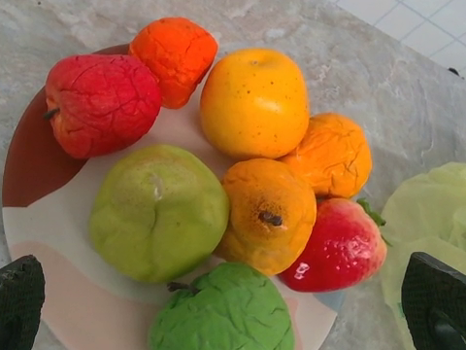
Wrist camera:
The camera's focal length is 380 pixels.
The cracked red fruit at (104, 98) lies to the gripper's left.
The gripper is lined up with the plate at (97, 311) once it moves 6.5 cm left and 9.6 cm down.
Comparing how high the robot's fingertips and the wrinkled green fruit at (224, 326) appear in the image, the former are higher.
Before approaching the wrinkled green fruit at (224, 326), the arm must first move 0.1 cm right and 7.6 cm down.
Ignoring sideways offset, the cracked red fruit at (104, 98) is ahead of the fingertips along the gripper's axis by 11.6 cm.
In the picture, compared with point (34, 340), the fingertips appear higher.
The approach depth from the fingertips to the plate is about 6.6 cm.
